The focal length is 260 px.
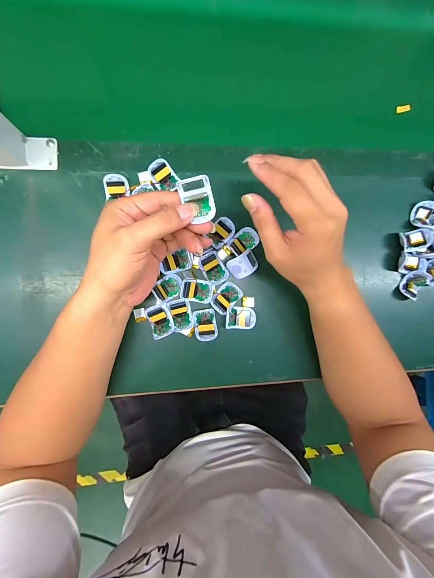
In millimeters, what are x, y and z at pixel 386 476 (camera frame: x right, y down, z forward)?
(183, 203, 279)

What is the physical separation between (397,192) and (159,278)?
1.247 feet

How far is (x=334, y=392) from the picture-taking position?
0.351 metres

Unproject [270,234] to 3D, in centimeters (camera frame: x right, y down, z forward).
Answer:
(5.3, -5.4, 25.4)

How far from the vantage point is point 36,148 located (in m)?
0.318

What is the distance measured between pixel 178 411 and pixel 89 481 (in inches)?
37.39

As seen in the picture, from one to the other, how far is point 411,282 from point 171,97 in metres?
0.482

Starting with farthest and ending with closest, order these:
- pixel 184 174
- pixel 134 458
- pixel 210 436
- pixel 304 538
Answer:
pixel 134 458, pixel 210 436, pixel 184 174, pixel 304 538

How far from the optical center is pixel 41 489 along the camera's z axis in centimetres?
25.3

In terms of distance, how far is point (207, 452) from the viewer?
15.40 inches

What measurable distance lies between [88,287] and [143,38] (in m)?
0.394

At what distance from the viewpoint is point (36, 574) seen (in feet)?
0.654

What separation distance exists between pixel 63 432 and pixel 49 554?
0.303 ft

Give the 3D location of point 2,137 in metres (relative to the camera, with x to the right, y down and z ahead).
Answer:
(-0.234, -0.164, 0.280)

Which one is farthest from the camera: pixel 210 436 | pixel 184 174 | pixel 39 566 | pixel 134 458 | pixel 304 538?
pixel 134 458

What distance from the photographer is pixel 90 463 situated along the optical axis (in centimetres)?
103.6

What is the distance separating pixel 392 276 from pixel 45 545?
502 mm

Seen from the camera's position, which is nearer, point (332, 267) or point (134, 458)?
point (332, 267)

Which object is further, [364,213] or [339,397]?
[364,213]

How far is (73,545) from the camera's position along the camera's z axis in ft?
0.789

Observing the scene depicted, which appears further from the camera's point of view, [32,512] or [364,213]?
[364,213]

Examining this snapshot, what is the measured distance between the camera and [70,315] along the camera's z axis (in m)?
0.239

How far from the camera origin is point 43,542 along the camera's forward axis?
0.711 feet
